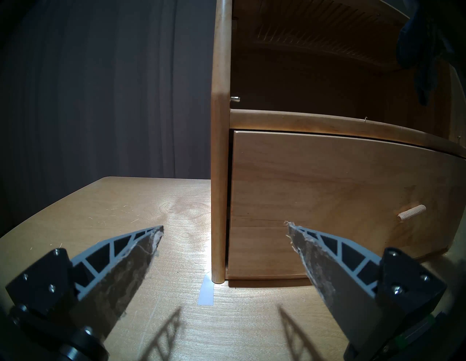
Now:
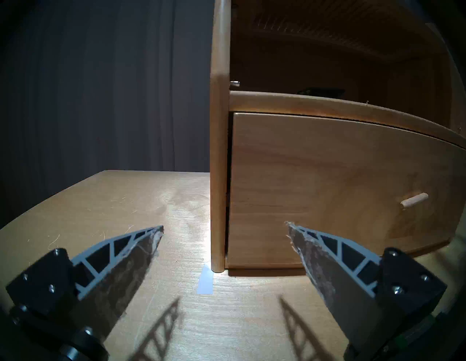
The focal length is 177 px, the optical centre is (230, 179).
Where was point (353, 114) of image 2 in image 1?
[351, 130]
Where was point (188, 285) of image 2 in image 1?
[189, 296]
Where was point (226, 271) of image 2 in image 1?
[226, 282]
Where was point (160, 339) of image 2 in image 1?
[163, 349]
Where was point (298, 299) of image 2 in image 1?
[296, 310]
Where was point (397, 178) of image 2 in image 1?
[394, 191]
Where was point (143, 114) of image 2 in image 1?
[144, 120]
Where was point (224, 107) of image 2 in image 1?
[225, 125]
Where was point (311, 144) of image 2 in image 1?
[309, 161]
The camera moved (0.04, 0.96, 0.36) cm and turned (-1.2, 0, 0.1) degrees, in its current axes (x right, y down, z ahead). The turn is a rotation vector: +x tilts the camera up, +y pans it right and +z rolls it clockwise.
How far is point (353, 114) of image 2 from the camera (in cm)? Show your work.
In image 1: (351, 130)
Lens distortion: too large to triangulate
Estimated depth ≈ 13.1 cm
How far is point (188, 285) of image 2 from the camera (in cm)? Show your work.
In image 1: (189, 296)
Lens distortion: too large to triangulate
Estimated depth ≈ 16.5 cm
